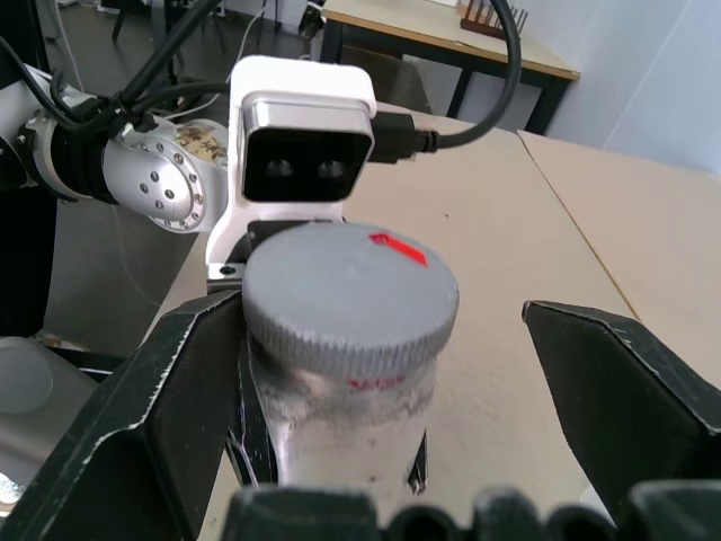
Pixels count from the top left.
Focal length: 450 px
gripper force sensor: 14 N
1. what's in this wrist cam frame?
A clear jar with a ridged grey lid marked by a red arrow sits between two black gripper jaws, with a white robot arm and camera behind it over a light tabletop.
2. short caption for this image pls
Lidded jar between black gripper jaws
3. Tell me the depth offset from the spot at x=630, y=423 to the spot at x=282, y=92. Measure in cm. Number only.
6.5
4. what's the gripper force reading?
14 N
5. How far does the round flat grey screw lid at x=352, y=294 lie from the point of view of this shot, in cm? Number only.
9.3
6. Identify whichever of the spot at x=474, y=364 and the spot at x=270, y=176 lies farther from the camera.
spot at x=474, y=364
